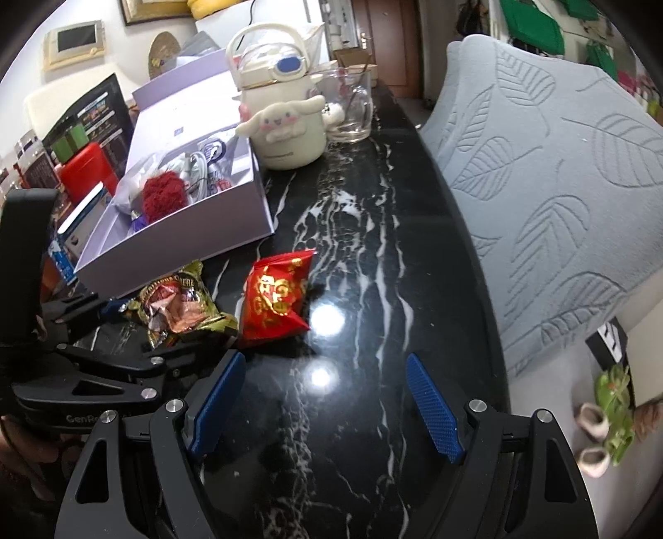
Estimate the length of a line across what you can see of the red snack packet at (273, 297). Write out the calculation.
Physical size ≈ 3.7 cm
Edge pixels: (245, 296), (303, 300)
Apparent size = sqrt((303 - 245)^2 + (300 - 296)^2) = 58 px
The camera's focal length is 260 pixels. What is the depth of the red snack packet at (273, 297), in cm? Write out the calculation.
Distance = focal length * physical size / apparent size = 260 * 3.7 / 58 = 16.6 cm
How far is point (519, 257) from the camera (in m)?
0.219
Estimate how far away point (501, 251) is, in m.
0.246
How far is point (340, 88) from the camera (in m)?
0.256
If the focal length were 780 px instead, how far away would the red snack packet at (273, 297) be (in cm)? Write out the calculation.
Distance = focal length * physical size / apparent size = 780 * 3.7 / 58 = 49.8 cm
